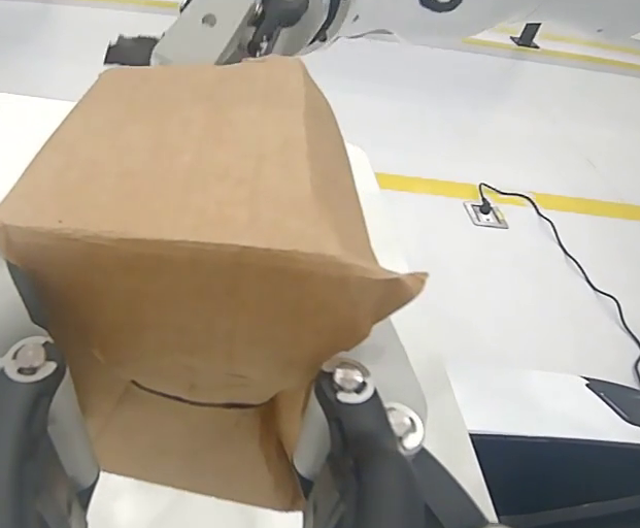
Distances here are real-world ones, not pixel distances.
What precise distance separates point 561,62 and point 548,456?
300.5 cm

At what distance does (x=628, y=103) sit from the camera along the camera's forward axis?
2.886 metres

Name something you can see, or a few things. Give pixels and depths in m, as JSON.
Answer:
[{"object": "carton", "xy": [192, 221], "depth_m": 0.086}]

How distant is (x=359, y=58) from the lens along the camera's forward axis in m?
2.664

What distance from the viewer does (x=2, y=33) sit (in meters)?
2.050

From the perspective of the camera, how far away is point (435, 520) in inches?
3.25

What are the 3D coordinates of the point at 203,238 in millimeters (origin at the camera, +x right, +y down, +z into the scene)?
(-20, -4, 84)

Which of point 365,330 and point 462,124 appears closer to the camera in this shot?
point 365,330

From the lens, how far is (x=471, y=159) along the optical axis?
2112 mm

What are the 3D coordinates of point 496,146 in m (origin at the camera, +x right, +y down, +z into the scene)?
(0.708, -0.480, 2.229)

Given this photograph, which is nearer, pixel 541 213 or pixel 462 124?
pixel 541 213

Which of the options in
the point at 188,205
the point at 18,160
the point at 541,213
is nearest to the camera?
the point at 188,205

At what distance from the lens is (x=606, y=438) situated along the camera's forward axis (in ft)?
2.576

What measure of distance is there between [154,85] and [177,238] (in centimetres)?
5.9

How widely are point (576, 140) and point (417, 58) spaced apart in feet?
2.912

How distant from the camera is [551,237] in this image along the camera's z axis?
1831mm

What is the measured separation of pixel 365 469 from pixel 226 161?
6.2 centimetres

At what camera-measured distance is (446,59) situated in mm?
2861
